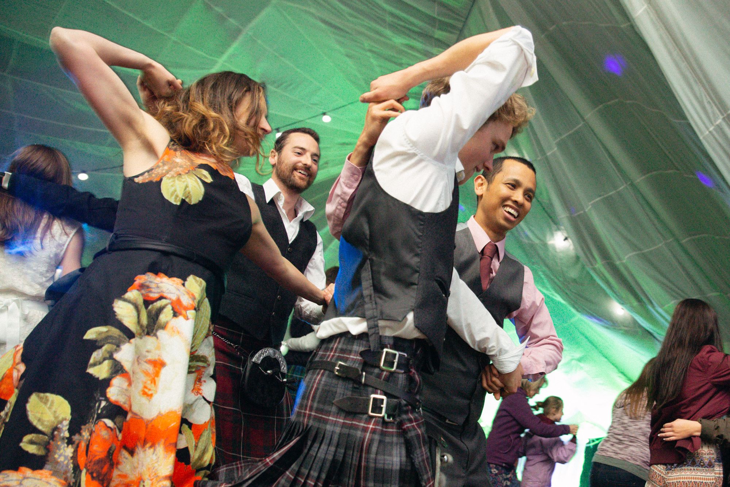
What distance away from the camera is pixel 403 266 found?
1.16 meters

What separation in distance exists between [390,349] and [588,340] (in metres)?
6.99

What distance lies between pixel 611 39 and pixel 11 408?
301 cm

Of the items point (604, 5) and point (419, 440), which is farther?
point (604, 5)

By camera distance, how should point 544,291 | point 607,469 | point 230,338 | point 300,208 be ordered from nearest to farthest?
point 230,338 < point 300,208 < point 607,469 < point 544,291

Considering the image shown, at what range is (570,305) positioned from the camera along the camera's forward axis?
6.20 meters

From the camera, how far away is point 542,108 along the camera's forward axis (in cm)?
398

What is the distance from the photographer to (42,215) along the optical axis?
2.46 m

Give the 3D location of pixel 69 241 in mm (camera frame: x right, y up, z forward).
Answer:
(-1281, 9, 2506)

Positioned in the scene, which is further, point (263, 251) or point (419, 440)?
point (263, 251)

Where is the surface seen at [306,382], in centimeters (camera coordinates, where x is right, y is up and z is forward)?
(-12, -29, 123)

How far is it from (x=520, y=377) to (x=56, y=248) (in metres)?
1.97

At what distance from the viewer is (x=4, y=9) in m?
4.31

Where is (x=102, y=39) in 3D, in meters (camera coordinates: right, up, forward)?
(-0.62, 0.48, 1.36)

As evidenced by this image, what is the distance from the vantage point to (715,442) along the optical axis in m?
2.55

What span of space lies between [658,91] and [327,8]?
281cm

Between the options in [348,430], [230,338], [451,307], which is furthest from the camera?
[230,338]

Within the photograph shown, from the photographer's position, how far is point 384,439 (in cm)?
110

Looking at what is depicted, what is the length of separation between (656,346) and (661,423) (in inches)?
129

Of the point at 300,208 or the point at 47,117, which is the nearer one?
the point at 300,208

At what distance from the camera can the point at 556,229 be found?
208 inches

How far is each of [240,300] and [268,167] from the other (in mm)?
4380

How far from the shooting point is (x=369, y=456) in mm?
1086
